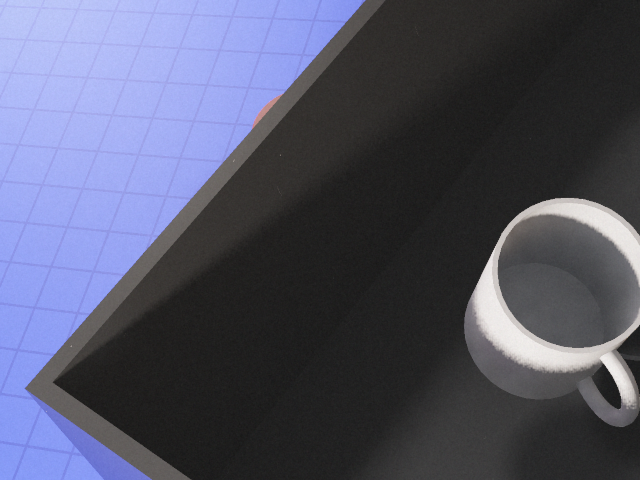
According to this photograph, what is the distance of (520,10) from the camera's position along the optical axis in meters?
1.035

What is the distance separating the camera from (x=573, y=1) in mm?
1097

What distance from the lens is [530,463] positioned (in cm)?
93.6

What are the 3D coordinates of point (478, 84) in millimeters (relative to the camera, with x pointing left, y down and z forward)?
(-114, -111, 1034)

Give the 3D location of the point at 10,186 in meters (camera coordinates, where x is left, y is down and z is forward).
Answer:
(0.252, -0.044, 1.174)

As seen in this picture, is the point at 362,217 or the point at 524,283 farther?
the point at 362,217

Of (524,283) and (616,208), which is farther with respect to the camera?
(616,208)

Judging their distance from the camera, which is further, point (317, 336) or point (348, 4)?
point (348, 4)

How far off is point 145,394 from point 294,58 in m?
0.400

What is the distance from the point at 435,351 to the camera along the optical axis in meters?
0.997

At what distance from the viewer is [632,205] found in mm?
1024

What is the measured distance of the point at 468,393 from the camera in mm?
974

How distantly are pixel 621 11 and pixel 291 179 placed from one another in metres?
0.368

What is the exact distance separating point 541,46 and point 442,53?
0.142 m

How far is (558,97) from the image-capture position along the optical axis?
3.580 feet

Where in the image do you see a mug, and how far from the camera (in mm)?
(562,302), 885 mm

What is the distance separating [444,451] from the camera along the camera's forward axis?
0.955m

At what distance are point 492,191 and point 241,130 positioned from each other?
21.6cm
